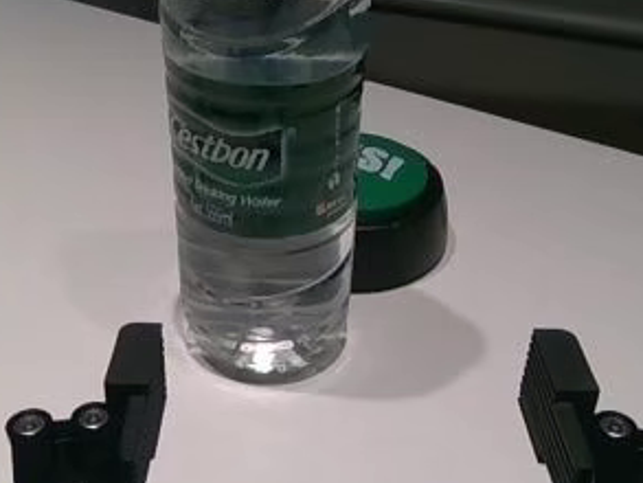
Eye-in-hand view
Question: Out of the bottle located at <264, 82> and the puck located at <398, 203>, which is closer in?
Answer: The bottle.

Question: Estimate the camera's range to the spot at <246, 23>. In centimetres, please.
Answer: 23.3 cm.

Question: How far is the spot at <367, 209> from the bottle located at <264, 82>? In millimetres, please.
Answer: 118 mm.

